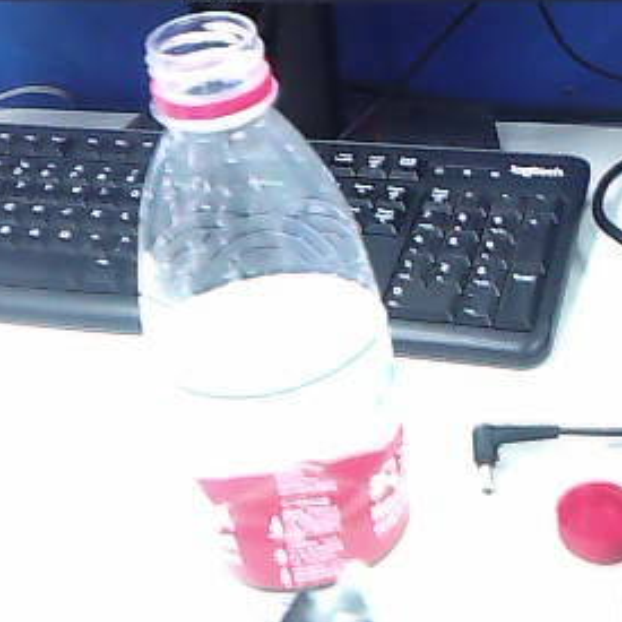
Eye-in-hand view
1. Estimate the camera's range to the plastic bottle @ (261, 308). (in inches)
11.3
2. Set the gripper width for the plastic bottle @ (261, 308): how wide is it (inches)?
2.7
